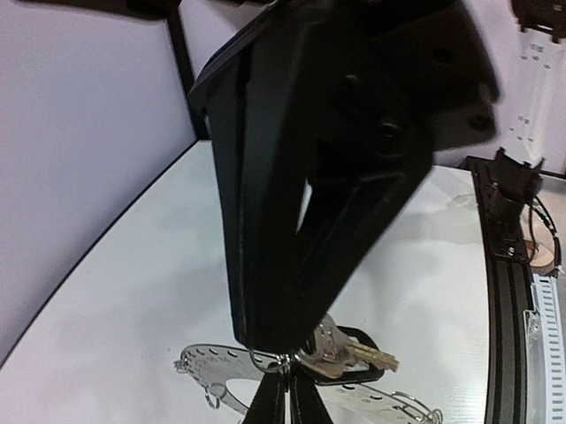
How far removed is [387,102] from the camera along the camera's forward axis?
0.074 m

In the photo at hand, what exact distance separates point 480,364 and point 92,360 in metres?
0.529

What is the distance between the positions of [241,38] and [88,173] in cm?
58.8

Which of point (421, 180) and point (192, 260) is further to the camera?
point (192, 260)

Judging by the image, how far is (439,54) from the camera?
6.4 centimetres

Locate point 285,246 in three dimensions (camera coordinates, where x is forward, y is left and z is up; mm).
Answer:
(68, -2, -8)

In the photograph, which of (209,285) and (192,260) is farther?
(192,260)

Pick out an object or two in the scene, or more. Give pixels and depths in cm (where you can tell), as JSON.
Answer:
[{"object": "black-headed key", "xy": [354, 353], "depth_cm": 10.1}, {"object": "flat grey keyring", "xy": [212, 367]}]

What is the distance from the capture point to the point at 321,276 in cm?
7.7

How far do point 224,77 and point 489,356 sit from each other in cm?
41.6

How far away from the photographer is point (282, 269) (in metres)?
0.069

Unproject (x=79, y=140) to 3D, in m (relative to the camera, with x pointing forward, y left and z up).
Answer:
(0.500, 0.390, 0.143)

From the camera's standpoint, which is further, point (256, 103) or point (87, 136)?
point (87, 136)

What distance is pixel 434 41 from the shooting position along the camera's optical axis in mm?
61

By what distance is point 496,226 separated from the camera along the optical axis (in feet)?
1.423

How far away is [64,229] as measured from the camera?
0.498 meters

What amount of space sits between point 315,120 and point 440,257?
44.1 cm

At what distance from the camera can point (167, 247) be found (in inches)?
20.13
